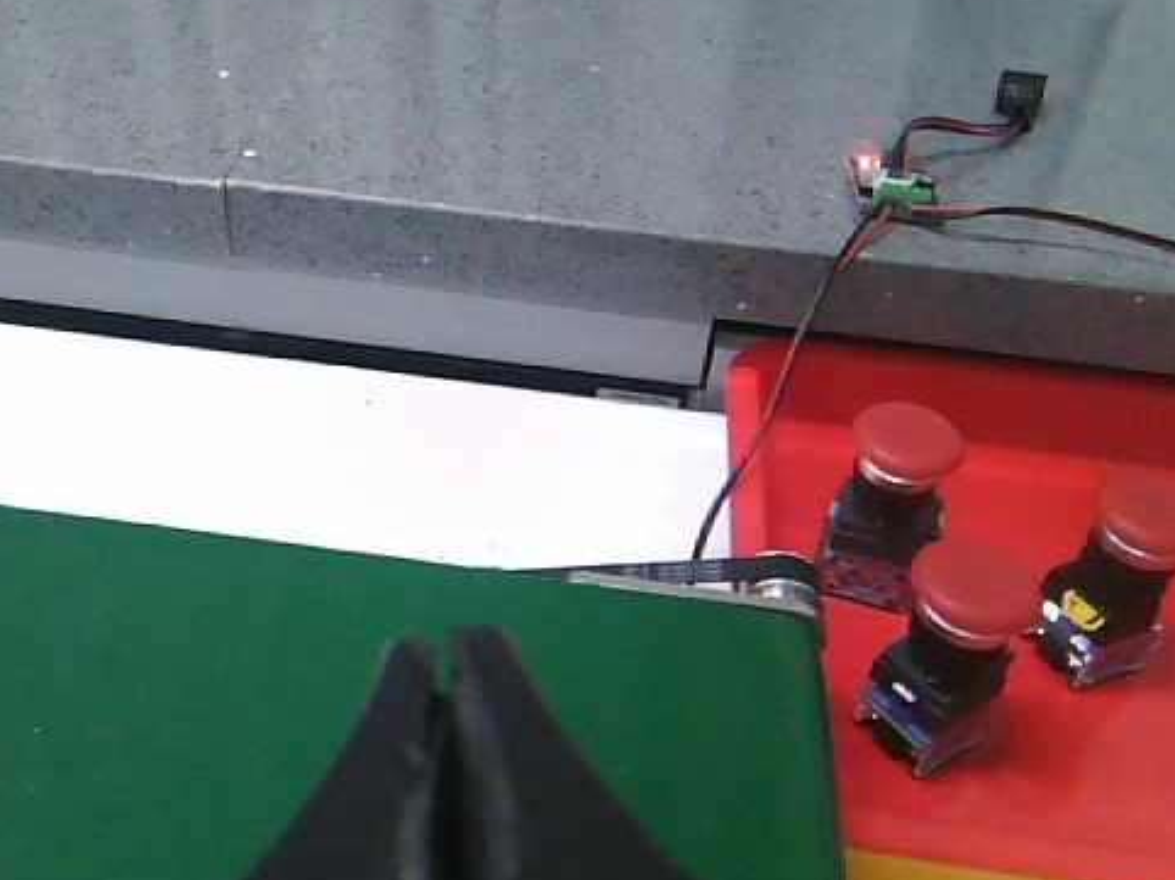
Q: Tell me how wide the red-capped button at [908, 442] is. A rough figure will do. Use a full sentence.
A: The real-world width of the red-capped button at [908, 442] is close to 4 cm.
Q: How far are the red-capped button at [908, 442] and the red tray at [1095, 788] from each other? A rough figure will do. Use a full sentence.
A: The direct distance between the red-capped button at [908, 442] and the red tray at [1095, 788] works out to 13 cm.
